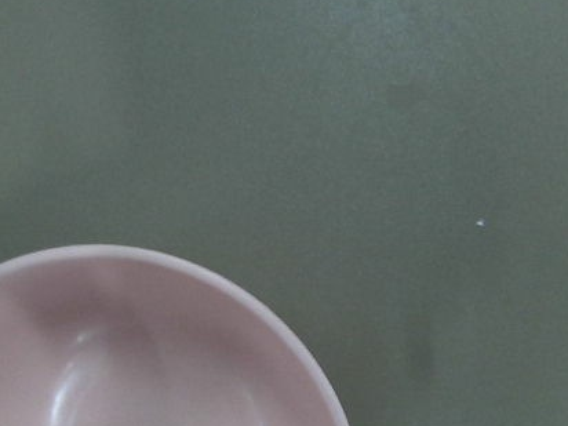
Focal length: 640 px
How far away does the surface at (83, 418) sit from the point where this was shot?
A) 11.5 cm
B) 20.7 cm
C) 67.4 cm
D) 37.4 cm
B
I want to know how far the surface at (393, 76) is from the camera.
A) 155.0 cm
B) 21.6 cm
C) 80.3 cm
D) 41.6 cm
B
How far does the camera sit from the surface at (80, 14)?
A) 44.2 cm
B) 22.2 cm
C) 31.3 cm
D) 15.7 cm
B
